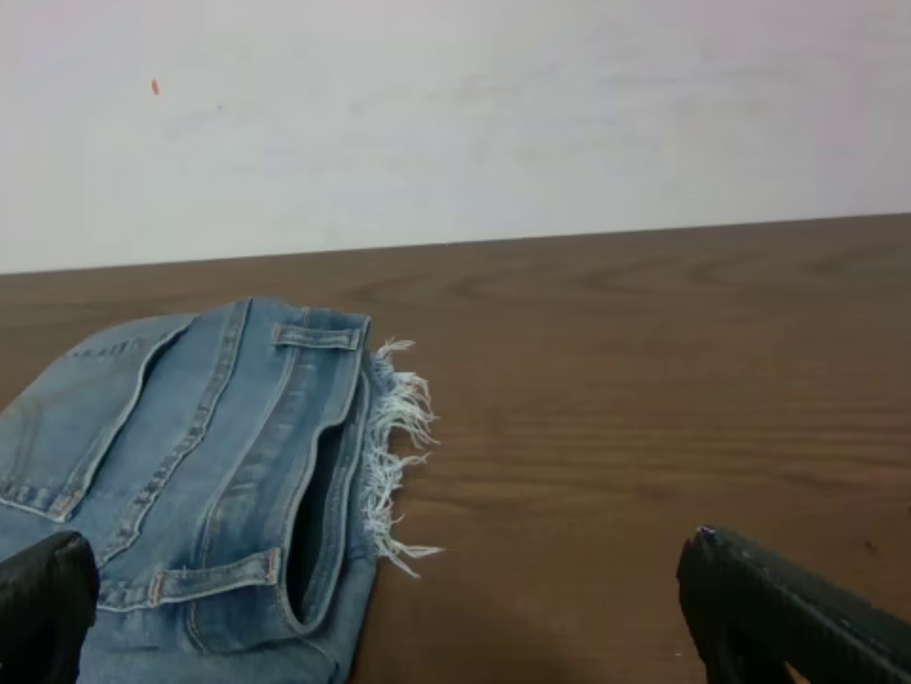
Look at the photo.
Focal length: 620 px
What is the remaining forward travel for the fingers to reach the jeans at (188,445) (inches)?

6.7 in

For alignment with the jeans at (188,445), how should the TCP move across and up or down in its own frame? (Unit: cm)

left: 9.6 cm, down: 10.1 cm

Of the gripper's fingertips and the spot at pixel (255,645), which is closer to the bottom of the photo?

the spot at pixel (255,645)

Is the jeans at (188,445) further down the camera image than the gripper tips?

no

